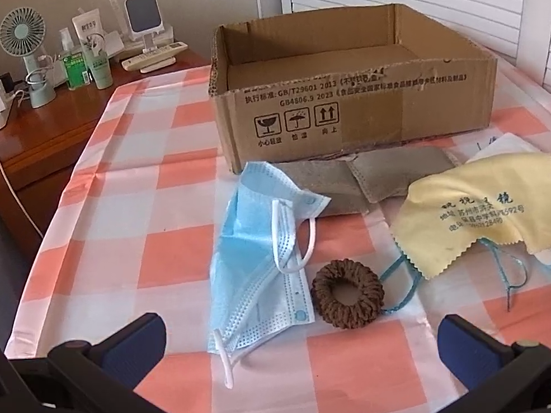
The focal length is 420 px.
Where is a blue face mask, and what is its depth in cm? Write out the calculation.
Pixel: (258, 281)
Endpoints: (210, 270), (307, 282)
Apparent size = √((307 - 210)² + (282 - 270)²) = 98 px
Physical size ≈ 6.0 cm
Distance from the camera = focal length · physical size / apparent size = 420 · 6.0 / 98 = 25.7 cm
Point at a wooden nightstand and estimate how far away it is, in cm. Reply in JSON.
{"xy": [41, 145], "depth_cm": 57.7}
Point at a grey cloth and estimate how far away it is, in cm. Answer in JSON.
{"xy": [386, 172], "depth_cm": 31.8}
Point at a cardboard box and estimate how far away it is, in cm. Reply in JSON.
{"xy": [333, 81], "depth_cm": 31.3}
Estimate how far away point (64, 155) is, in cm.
59.7
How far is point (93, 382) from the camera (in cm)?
7.4
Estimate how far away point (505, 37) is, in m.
0.549
